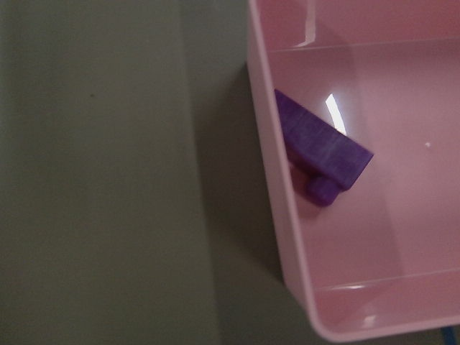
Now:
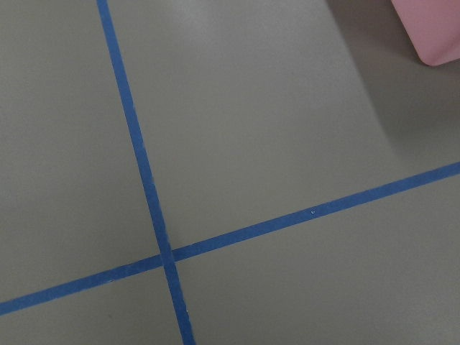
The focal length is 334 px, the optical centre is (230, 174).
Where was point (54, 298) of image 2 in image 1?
out of view
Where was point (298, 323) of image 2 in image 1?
out of view
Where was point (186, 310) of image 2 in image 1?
out of view
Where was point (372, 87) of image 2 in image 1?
[222, 305]
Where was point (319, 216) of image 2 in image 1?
out of view
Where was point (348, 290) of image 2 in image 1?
out of view
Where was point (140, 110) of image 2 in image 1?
out of view
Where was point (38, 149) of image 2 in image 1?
out of view
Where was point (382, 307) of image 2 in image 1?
out of view
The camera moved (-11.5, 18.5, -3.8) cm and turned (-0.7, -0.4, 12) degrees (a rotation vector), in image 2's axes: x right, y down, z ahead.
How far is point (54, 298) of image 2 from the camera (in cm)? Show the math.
Same point in image 1: out of view, so can't triangulate
Depth: about 27.8 cm
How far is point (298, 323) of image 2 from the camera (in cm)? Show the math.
Same point in image 1: out of view, so can't triangulate
Depth: about 27.4 cm
